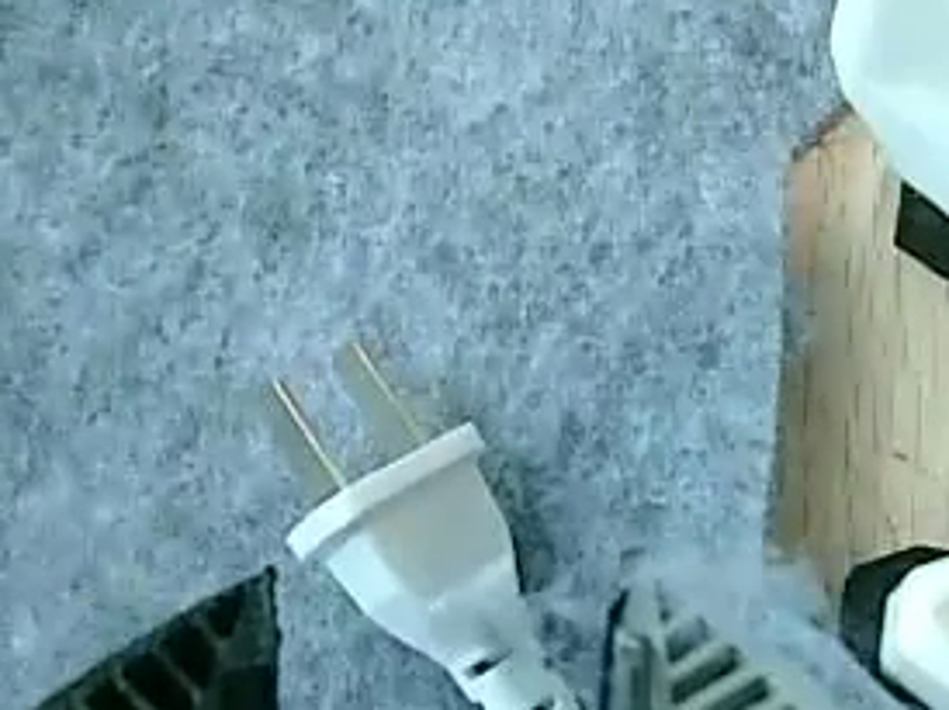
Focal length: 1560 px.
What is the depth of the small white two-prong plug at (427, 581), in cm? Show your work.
Actual size ~ 1.9 cm
Edges: (381, 629), (499, 507)
Size in the image = sqrt((499 - 381)**2 + (629 - 507)**2) = 170 px
Distance from the camera = focal length * actual size / size in the image = 1560 * 1.9 / 170 = 17.4 cm
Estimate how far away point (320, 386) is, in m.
0.190
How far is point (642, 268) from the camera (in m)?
0.186
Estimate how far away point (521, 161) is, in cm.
19.5
